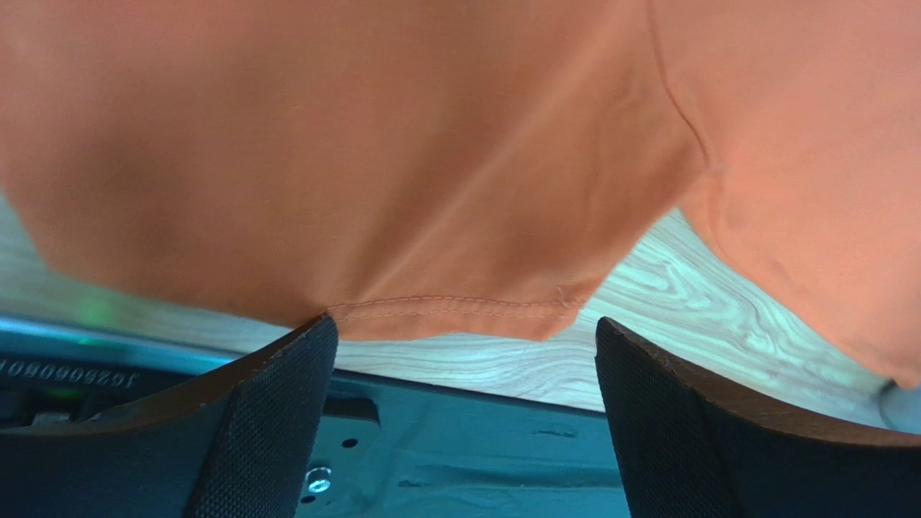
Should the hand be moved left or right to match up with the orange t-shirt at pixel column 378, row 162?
I'd say left.
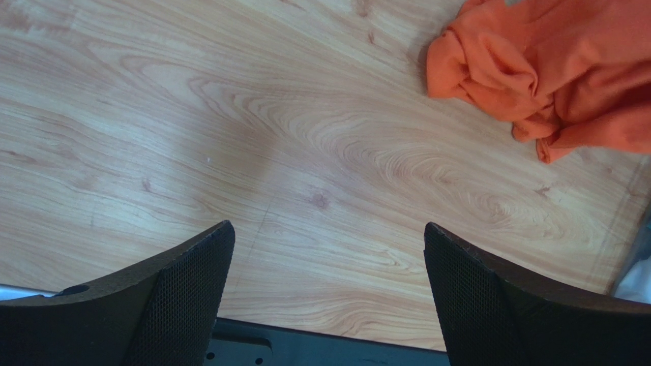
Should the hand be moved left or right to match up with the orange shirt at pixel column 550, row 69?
I'd say right.
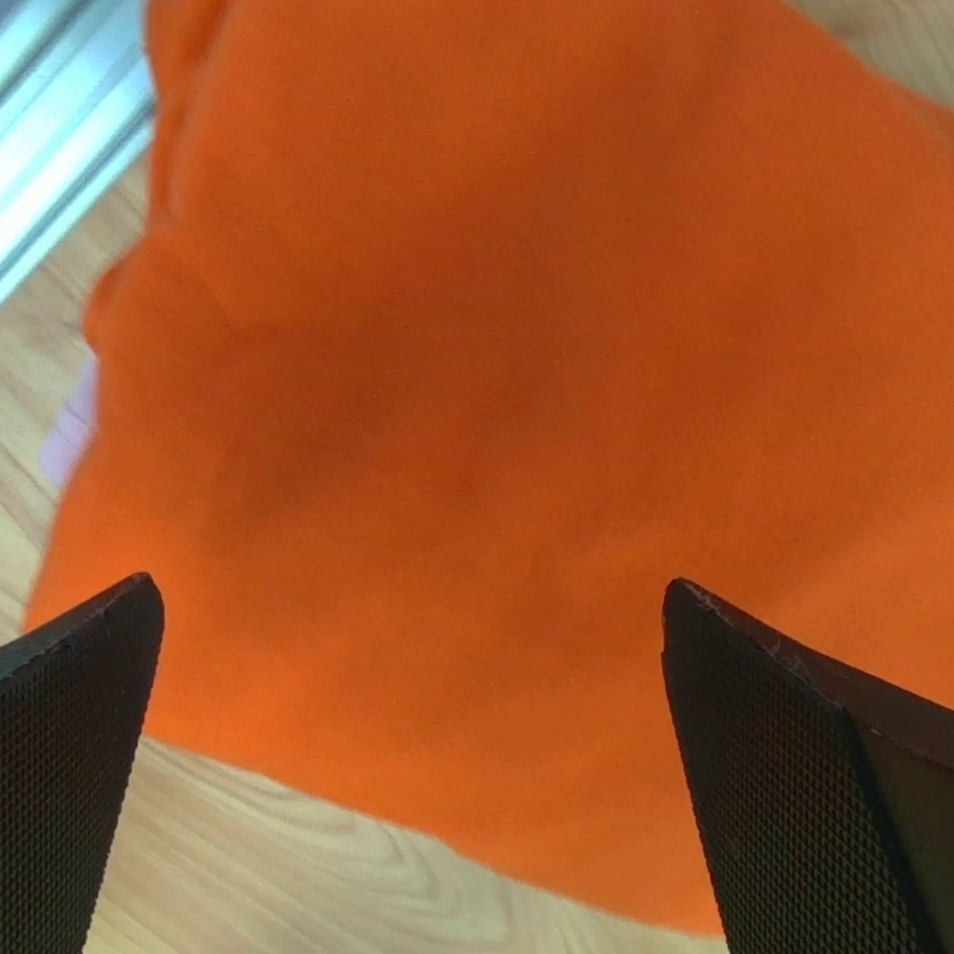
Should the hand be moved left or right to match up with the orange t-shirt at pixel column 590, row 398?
I'd say right.
